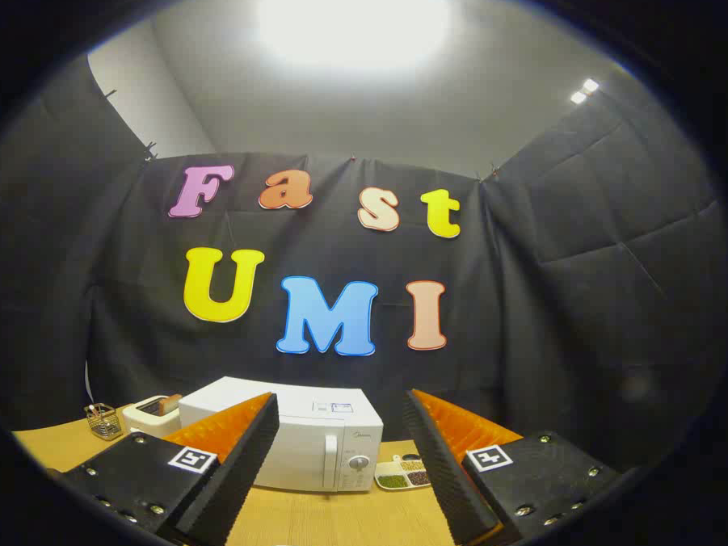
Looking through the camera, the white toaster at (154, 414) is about 37.5 centimeters away.
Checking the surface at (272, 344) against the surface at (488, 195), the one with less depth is the surface at (272, 344).
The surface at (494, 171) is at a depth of 114.1 centimeters.
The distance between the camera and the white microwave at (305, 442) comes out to 36.4 centimeters.
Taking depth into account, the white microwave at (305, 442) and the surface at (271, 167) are 122.9 centimeters apart.
